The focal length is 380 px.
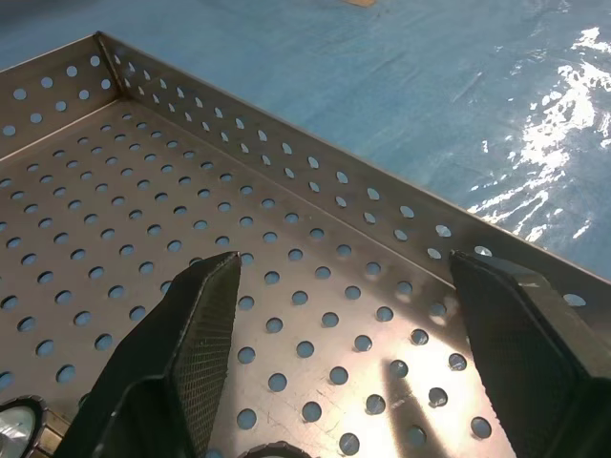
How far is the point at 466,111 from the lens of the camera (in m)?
0.23

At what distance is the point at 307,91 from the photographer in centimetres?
24.4

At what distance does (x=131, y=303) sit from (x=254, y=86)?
0.539 feet

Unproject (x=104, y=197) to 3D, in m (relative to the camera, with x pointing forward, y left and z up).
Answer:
(0.186, 0.101, 0.017)

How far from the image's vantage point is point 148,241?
167 millimetres

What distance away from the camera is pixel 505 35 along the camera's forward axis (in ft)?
0.95

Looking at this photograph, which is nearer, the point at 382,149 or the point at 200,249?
the point at 200,249

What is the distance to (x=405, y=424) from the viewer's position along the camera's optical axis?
0.12 meters

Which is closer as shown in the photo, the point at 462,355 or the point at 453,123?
the point at 462,355

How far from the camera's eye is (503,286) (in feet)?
0.25

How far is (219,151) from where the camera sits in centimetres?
20.4

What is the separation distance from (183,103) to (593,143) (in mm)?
222

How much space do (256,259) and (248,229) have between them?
0.056 ft

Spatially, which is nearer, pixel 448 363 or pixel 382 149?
pixel 448 363

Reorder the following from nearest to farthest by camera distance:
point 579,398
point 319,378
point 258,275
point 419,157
point 579,398
point 319,378
point 258,275
point 419,157

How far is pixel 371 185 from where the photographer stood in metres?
0.15

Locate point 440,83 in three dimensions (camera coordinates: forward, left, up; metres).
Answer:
(0.246, -0.088, 0.097)

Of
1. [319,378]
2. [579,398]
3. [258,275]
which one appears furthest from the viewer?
[258,275]

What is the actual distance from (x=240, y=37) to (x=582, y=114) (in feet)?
0.80

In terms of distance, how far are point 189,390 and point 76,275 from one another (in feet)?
0.39

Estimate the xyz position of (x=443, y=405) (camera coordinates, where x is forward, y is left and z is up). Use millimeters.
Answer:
(122, -45, -57)

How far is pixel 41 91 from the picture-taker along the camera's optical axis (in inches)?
8.31

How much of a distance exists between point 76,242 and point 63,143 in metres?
0.08
